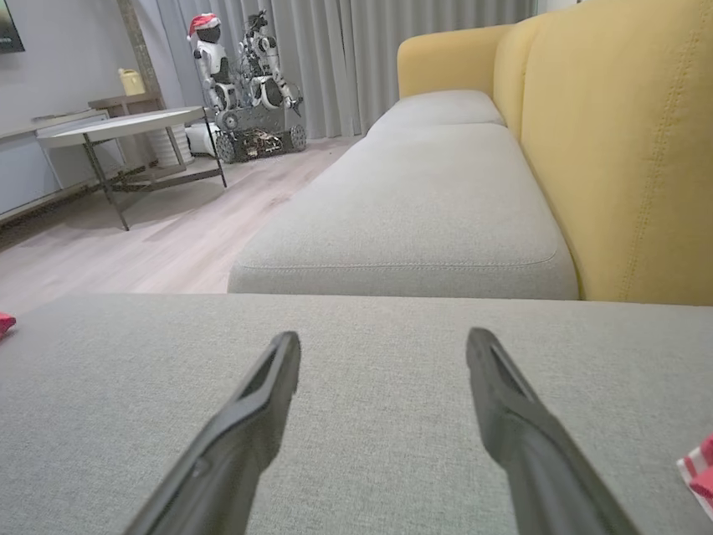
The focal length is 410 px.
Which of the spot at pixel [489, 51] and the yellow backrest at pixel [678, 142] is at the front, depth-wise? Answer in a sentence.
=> The yellow backrest at pixel [678, 142] is closer to the camera.
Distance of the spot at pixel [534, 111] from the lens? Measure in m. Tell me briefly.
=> Close to 1.15m.
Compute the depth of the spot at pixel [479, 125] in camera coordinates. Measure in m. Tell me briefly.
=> Looks like 1.44m.
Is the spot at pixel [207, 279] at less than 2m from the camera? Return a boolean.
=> true
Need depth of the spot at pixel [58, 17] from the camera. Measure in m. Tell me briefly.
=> Roughly 2.79m.
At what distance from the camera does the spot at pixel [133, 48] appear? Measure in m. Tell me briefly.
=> Approximately 3.24m.
